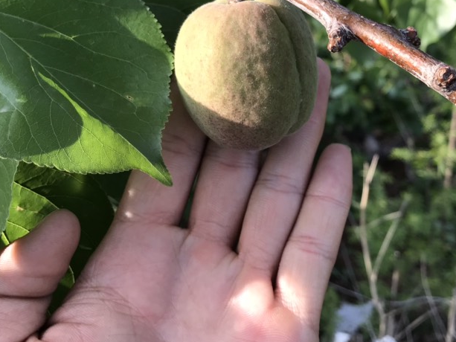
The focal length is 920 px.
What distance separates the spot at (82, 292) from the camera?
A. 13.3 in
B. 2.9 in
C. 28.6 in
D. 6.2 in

A. 13.3 in

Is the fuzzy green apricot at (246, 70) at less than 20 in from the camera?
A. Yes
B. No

A. Yes

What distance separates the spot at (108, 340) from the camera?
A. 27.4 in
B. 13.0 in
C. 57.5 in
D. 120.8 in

B. 13.0 in

